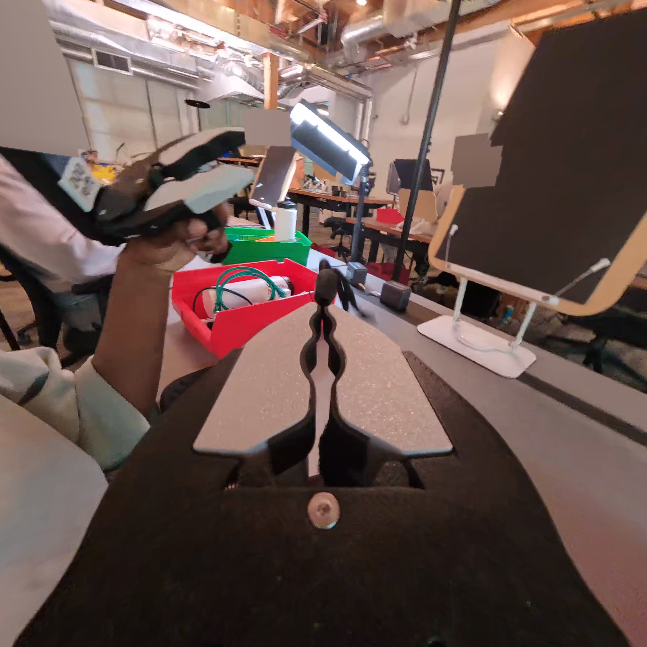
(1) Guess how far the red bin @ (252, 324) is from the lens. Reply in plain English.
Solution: It's 19.1 inches away.
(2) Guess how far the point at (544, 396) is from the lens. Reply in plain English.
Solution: It's 19.2 inches away.
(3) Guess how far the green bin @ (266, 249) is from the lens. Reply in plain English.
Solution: It's 34.1 inches away.
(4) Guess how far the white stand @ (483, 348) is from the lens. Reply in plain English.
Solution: It's 23.7 inches away.
